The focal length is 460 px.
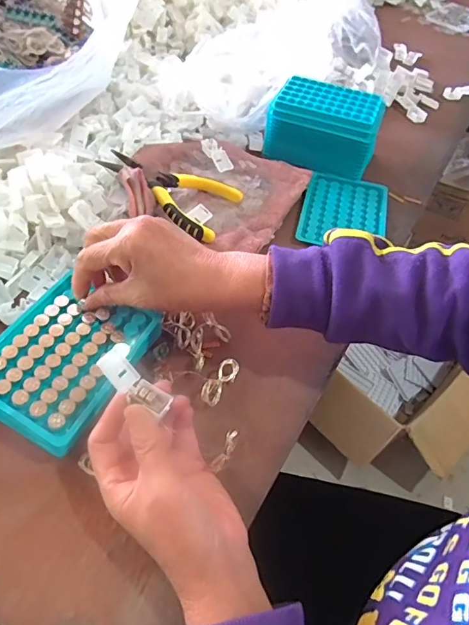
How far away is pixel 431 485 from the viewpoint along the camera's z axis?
1086 millimetres

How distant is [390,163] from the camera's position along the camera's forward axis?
61.1cm

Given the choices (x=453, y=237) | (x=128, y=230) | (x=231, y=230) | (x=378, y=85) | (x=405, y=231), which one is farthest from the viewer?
(x=453, y=237)

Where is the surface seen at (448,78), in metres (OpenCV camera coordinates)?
(0.356, -0.390, 0.761)

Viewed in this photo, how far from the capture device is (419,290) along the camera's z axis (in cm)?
32.5

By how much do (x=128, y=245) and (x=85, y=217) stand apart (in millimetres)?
135

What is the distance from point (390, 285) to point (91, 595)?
284 millimetres

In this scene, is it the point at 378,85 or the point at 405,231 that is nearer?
the point at 405,231

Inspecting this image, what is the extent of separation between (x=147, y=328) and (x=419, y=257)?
0.217m

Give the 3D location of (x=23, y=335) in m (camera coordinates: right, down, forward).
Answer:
(-0.164, 0.018, 0.348)

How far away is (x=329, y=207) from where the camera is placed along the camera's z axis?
544 millimetres

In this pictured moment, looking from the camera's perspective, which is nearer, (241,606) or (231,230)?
(241,606)

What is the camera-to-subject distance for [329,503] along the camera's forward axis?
0.556 m

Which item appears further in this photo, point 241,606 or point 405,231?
point 405,231

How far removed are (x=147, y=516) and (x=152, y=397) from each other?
0.234 feet

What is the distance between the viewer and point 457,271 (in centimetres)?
32.6

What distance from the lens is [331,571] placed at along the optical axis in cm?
52.8

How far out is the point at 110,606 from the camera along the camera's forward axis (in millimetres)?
285

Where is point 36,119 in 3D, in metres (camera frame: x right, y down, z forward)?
(-0.192, -0.188, 0.433)

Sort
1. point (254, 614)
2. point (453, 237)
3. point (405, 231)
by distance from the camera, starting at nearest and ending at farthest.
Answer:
point (254, 614), point (405, 231), point (453, 237)

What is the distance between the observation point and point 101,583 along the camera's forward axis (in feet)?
0.959

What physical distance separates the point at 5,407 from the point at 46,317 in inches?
3.02
